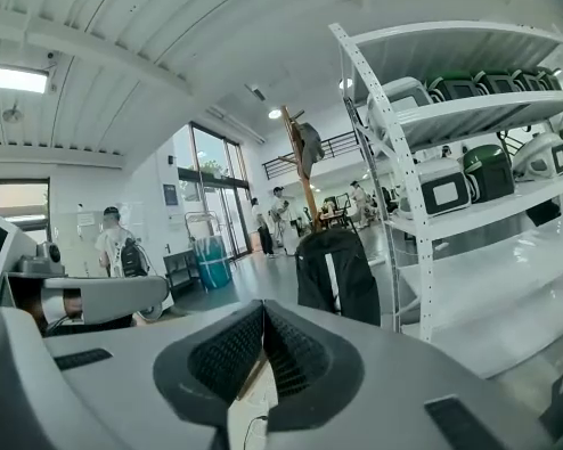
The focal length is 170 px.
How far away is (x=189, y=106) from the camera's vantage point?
5.184 feet

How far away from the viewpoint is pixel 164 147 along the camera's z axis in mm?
3119

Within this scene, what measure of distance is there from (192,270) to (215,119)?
15.423ft

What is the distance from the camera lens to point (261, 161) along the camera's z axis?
6960mm

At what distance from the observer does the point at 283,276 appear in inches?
115.76

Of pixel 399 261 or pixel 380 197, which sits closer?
pixel 380 197

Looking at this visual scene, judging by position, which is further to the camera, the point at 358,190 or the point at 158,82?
the point at 358,190

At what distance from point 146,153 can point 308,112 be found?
5.913m

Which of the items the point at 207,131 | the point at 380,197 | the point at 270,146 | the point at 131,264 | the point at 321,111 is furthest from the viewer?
the point at 270,146

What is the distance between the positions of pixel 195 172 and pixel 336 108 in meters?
5.500

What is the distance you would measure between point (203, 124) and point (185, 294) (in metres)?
4.981

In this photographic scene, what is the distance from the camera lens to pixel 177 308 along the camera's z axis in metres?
2.154

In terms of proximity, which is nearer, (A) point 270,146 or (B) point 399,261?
(B) point 399,261

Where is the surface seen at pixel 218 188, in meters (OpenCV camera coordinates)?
(-1.955, -1.133, 5.038)

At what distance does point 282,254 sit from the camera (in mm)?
4614

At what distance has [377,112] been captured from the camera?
2.205 feet

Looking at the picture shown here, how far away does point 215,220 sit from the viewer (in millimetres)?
4533

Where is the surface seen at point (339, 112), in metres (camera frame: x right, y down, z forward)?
(2.226, -4.145, 5.606)

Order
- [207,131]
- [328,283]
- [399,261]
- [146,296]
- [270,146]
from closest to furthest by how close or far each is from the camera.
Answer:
[146,296] < [328,283] < [399,261] < [207,131] < [270,146]

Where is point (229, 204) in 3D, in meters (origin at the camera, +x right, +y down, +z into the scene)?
(-1.666, -0.659, 5.352)

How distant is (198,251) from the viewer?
2800 mm

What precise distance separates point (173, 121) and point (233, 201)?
3.902 meters

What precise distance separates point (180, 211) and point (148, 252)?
1.172m
